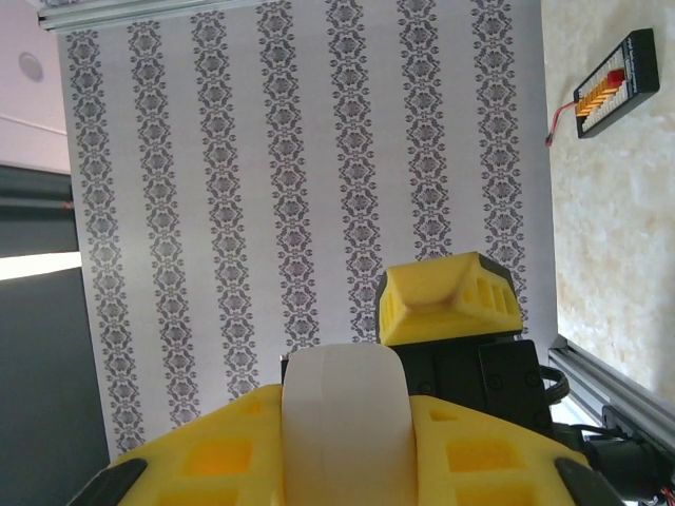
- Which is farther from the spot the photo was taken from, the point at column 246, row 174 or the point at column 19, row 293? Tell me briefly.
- The point at column 19, row 293 is the farther one.
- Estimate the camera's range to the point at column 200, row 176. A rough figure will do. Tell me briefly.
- I'd estimate 83 cm.
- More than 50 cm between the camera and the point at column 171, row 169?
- yes
